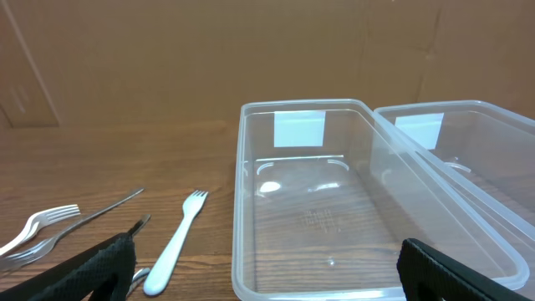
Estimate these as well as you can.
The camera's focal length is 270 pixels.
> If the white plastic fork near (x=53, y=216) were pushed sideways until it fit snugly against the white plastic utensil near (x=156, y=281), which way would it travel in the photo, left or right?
right
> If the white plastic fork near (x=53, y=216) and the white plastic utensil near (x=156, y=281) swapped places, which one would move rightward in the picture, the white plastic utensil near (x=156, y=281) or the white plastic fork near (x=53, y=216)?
the white plastic fork
